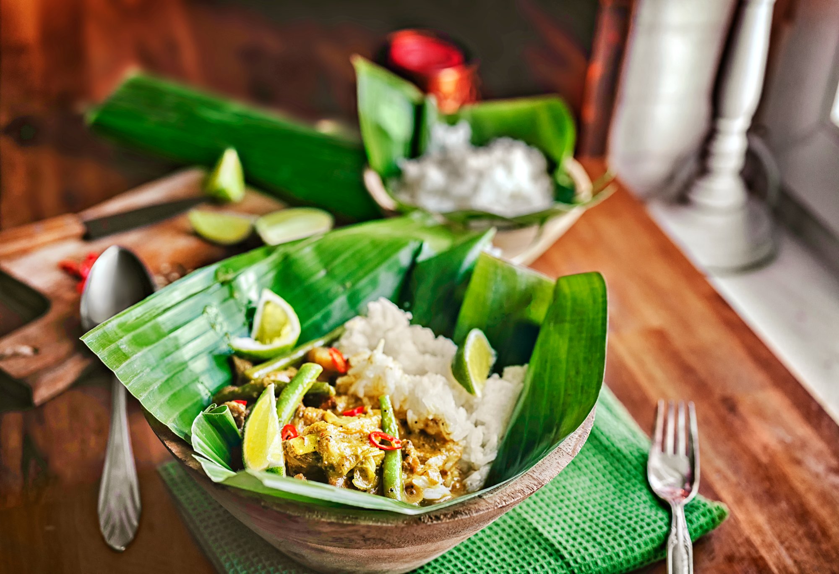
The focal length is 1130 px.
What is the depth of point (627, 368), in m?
0.685
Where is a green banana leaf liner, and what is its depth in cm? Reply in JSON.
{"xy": [338, 292], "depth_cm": 63.8}
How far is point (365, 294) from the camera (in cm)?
64.2
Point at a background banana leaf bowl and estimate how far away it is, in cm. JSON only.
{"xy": [488, 121], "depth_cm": 81.2}
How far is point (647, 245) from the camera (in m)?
0.777
